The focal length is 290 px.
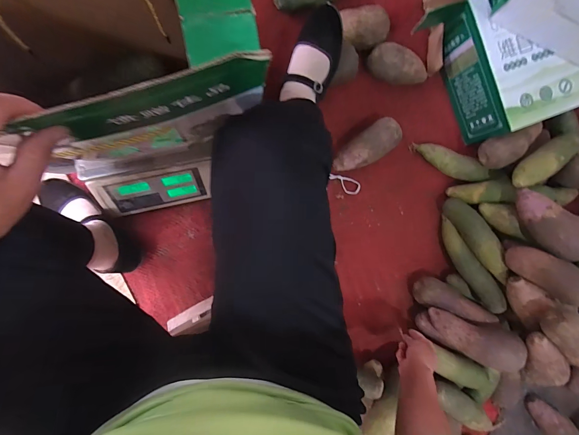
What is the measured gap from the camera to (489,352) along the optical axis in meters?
0.601

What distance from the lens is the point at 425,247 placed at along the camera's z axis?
0.726m

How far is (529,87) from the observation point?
59.4cm

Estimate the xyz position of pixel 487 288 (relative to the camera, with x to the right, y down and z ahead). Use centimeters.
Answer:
(43.7, 15.7, 65.1)

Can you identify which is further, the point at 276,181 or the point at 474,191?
the point at 474,191

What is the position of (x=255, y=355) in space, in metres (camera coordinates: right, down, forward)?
(-0.034, 0.140, 0.301)

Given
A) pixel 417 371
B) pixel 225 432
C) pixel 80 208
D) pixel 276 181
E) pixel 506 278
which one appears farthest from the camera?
pixel 506 278

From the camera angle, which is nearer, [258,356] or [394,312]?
[258,356]

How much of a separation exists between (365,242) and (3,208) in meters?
0.635

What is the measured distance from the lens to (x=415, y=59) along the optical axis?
24.96 inches

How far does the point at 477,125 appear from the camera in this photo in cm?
66.1

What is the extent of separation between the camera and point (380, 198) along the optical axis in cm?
69.9

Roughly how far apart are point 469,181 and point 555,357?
0.384 metres

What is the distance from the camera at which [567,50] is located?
1.928 ft

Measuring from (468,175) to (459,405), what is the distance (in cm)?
51.2

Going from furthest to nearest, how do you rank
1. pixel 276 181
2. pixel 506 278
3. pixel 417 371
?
pixel 506 278 → pixel 417 371 → pixel 276 181

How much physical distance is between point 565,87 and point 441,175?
10.91 inches

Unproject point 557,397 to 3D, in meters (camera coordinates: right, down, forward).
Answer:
(0.726, 0.486, 0.798)

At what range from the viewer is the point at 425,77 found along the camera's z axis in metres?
0.663

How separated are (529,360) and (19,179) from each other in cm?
82.8

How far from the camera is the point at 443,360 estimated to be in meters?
0.652

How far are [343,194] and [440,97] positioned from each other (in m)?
0.329

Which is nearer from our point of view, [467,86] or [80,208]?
[80,208]
